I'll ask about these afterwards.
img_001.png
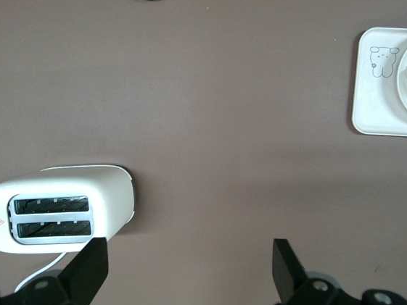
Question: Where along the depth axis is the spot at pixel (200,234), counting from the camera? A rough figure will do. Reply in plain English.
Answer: 629 mm.

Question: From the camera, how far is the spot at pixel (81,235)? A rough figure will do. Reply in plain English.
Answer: 491 mm or so.

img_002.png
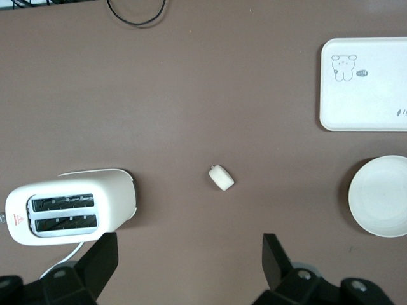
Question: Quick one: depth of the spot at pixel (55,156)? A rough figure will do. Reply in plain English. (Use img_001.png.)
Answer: The depth is 627 mm.

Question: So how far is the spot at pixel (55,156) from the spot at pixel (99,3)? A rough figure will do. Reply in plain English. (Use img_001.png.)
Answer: I get 348 mm.

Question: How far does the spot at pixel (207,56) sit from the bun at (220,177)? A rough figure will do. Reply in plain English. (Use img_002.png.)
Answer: Around 306 mm, point to point.

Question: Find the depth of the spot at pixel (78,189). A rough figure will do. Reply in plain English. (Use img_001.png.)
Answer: Estimated at 474 mm.

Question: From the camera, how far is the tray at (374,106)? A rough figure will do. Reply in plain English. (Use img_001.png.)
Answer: I'd estimate 595 mm.

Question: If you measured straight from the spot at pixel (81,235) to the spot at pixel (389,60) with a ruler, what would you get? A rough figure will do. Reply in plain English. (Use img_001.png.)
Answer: My estimate is 705 mm.

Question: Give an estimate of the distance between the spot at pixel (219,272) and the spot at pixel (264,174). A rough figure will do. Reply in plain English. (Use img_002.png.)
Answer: approx 282 mm

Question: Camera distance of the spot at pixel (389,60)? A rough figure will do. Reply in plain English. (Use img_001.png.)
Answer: The depth is 587 mm.

